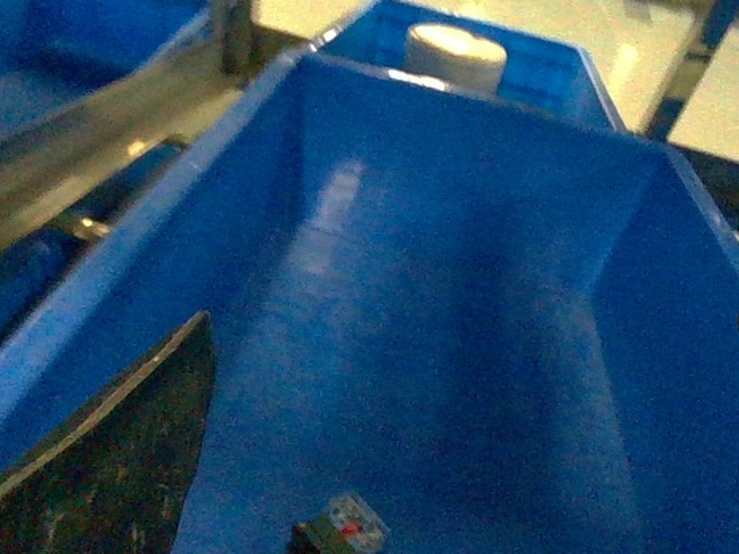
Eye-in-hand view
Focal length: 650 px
| gripper line to the red button seen at 343,532, vertical (wrist cam) | down 25 cm |
| sideways offset of the red button seen at 343,532 from fingertips | left 5 cm |
| the red button seen at 343,532 depth along approach from the fingertips | 13 cm |
